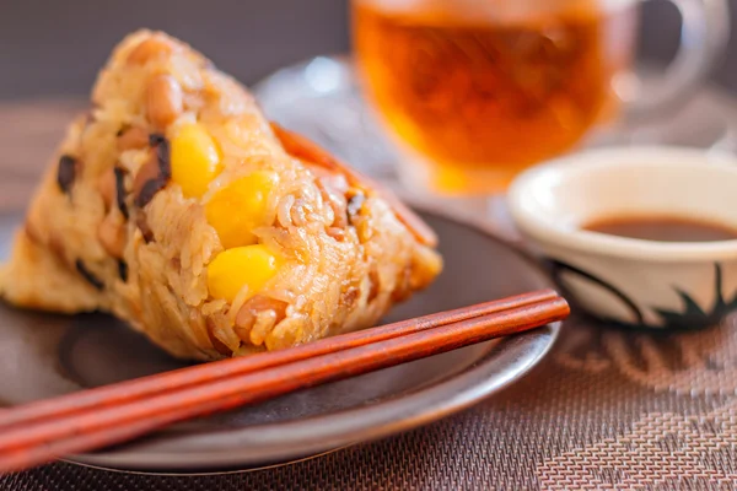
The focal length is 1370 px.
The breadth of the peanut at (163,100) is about 8 millimeters.
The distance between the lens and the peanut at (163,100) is 318 millimeters.
